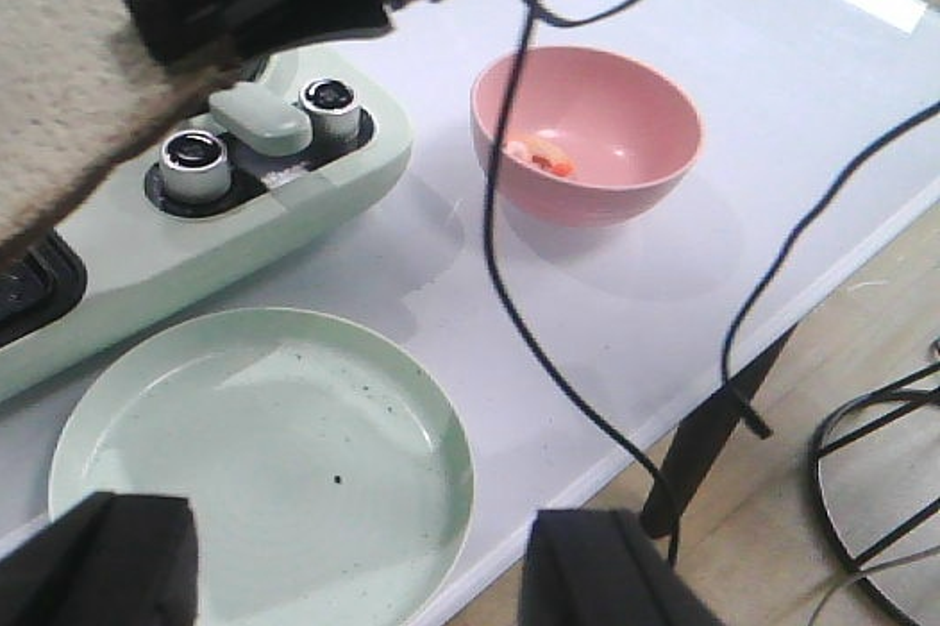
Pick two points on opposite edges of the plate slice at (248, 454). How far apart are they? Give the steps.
Actual size ≈ 17.9 cm
Opposite edges: (145, 342), (402, 622)
Size in pixels = √((402 - 145)² + (622 - 342)²) = 380 px
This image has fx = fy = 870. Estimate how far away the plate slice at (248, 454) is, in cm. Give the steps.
Depth = focal length × actual size / size in pixels = 870 × 17.9 / 380 = 41.0 cm
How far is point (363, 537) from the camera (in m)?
0.39
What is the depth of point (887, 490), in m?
1.36
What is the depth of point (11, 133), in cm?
26.6
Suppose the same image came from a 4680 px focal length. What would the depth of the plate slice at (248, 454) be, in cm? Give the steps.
Depth = focal length × actual size / size in pixels = 4680 × 17.9 / 380 = 220.5 cm
